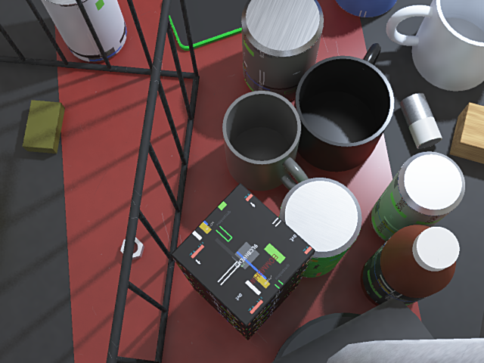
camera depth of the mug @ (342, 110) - 682mm
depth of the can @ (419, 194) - 522mm
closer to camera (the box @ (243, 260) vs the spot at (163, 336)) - the box @ (243, 260)
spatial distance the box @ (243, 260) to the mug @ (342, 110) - 283mm
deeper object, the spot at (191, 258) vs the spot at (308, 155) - the spot at (308, 155)
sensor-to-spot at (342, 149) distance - 601mm
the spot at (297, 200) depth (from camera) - 534mm
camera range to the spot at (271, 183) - 643mm
